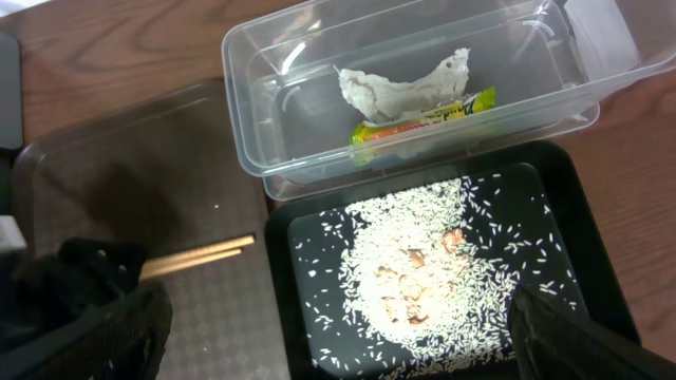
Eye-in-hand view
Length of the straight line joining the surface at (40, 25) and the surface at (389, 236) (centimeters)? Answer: 53 cm
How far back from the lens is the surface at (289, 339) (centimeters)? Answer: 31 cm
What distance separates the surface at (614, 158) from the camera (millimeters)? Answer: 316 mm
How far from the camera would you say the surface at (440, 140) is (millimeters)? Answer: 294 mm
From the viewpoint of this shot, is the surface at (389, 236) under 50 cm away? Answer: Yes
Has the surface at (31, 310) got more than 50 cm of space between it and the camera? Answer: No
